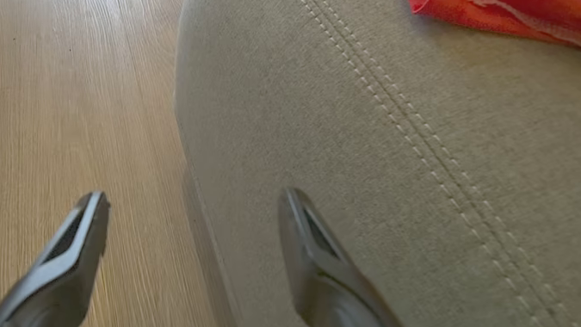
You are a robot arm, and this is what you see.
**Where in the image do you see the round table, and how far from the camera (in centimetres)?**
round table not found

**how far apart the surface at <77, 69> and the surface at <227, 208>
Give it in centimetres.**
45

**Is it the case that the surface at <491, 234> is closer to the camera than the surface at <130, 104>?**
yes

